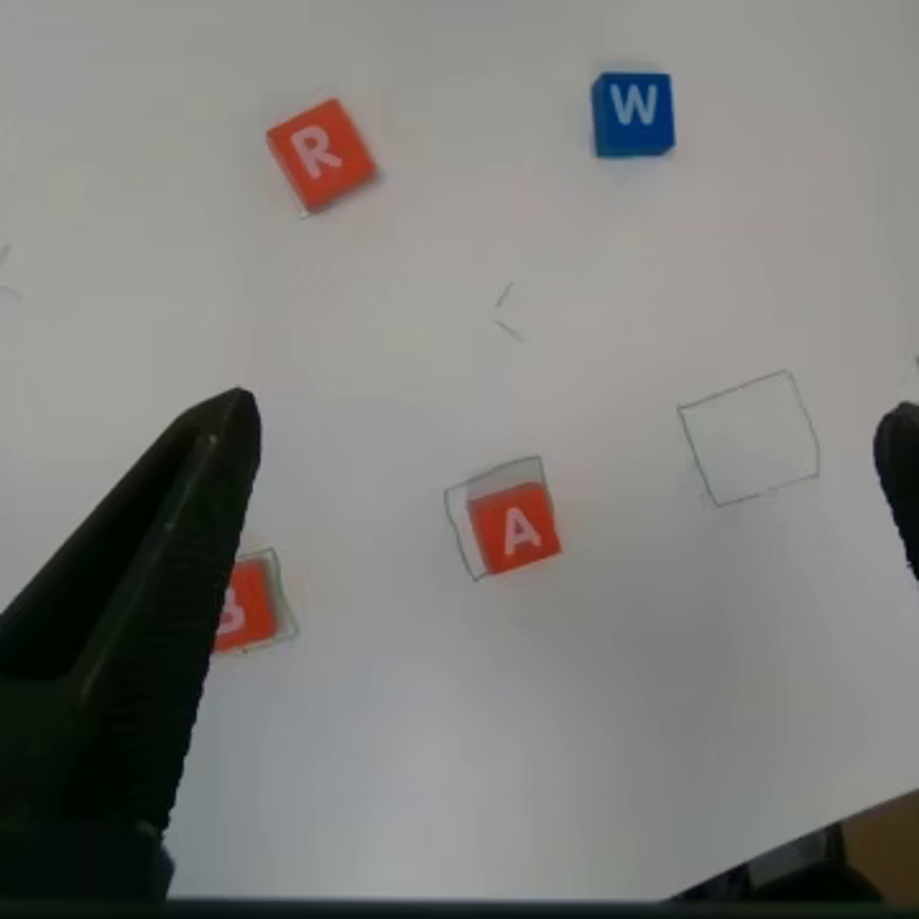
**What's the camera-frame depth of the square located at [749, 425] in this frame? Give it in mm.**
363 millimeters

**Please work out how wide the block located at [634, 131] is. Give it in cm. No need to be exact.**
3 centimeters

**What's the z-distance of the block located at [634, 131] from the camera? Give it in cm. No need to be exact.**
33 centimeters

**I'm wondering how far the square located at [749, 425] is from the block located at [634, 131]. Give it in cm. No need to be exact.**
13 centimeters

